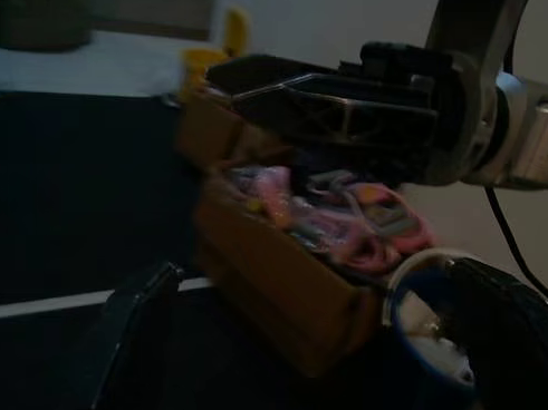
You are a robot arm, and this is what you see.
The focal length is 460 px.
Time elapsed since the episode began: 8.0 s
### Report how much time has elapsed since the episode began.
8.0 s

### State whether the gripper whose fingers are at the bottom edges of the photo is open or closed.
It is open.

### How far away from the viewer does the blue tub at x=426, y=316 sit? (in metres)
I'd estimate 0.944m.

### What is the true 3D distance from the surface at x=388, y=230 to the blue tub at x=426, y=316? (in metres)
I'd say 0.199m.

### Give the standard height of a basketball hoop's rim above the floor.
10 feet (about 3.05 m)

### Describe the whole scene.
A dimly lit, dark work surface holds a brown box filled with pink and other colorful items, some of them shiny. A round container with a blue interior is at the lower right, and something yellow stands in the background. A second robot arm reaches in from the upper right.

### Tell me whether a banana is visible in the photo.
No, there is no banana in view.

